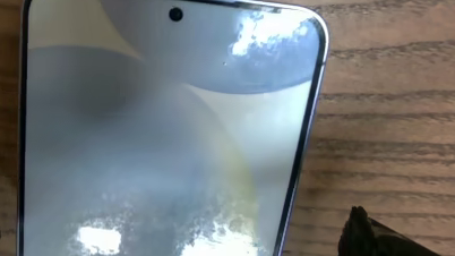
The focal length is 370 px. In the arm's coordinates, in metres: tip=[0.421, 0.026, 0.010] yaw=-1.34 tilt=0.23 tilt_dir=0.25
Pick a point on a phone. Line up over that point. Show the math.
Phone: at (166, 135)
Where the gripper would land: (170, 198)
Error right in the picture ≈ -0.001 m
Error up in the picture ≈ 0.021 m
Picture right, in the arm's axes = (cos(yaw), sin(yaw)) = (cos(-1.34), sin(-1.34)) = (0.229, -0.973)
Picture up, in the arm's axes = (-sin(yaw), cos(yaw)) = (0.973, 0.229)
Move = error right * picture right + error up * picture up = -0.001 * (0.229, -0.973) + 0.021 * (0.973, 0.229) = (0.020, 0.006) m
Target = tip + move = (0.421, 0.026) + (0.020, 0.006) = (0.441, 0.032) m
Distance to move = sqrt(0.020^2 + 0.006^2) = 0.021 m
Lined up before the move (within 0.02 m)? 0.021 >= 0.02, so no
